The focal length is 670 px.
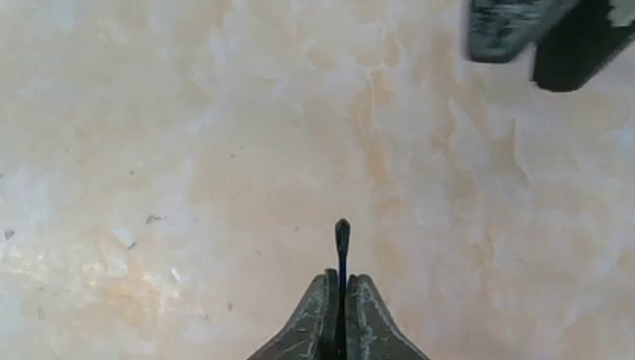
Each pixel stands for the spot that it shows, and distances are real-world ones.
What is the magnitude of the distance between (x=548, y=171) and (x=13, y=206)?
200 millimetres

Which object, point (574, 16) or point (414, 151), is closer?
point (574, 16)

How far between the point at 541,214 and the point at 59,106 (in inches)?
7.32

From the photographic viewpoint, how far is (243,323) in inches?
9.08

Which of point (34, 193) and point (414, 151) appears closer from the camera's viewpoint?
point (34, 193)

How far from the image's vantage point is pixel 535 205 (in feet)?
0.859

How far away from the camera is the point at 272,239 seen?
240mm

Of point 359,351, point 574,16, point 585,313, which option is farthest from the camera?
point 585,313

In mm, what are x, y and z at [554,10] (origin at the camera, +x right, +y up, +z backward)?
(52, 37, -143)

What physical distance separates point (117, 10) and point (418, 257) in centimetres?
14.5

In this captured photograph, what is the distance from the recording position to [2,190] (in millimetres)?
229

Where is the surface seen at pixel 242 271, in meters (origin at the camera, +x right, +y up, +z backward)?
(-0.026, -0.032, -0.235)

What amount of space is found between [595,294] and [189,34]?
18.7cm

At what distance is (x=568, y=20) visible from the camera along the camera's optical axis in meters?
0.173

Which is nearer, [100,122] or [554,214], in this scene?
[100,122]

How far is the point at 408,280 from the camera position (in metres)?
0.245

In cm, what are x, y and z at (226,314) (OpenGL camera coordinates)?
(-3.1, -4.7, -23.0)

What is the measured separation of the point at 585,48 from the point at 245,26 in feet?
0.437

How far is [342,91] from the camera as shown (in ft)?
0.855

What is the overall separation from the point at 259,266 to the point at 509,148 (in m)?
0.112

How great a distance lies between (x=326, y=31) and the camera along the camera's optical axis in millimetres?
266

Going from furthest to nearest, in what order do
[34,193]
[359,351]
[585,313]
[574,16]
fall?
[585,313] → [34,193] → [574,16] → [359,351]

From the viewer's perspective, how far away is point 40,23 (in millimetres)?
247
